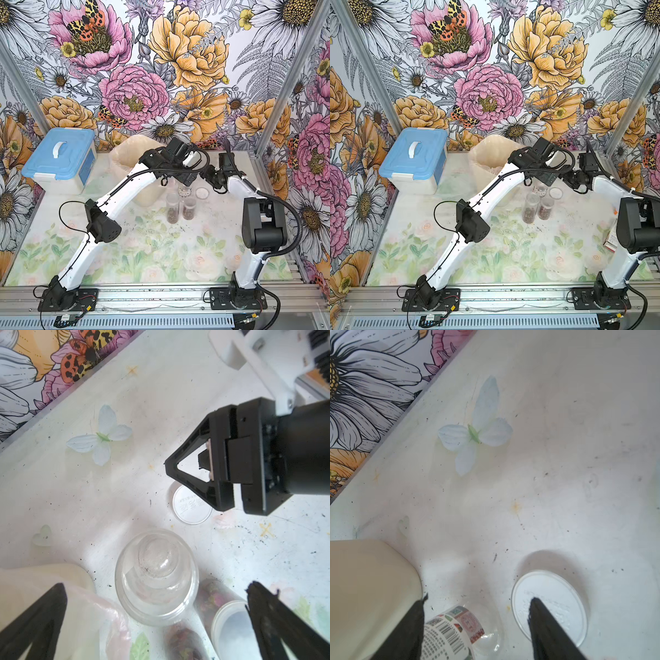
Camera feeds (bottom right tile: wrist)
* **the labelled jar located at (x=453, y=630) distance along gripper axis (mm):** 40
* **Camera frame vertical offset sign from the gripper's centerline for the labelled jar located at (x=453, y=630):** down
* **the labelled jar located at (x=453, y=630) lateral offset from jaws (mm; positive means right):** -21
